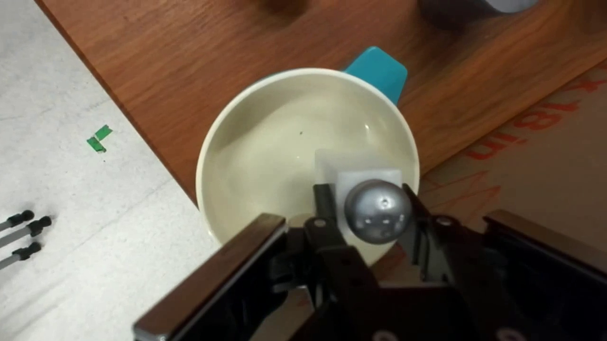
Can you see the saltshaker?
Yes

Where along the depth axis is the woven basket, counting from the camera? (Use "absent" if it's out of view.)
absent

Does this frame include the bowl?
Yes

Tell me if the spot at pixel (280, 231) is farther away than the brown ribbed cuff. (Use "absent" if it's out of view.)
absent

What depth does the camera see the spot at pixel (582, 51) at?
251 millimetres

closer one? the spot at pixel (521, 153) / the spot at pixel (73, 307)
The spot at pixel (521, 153)

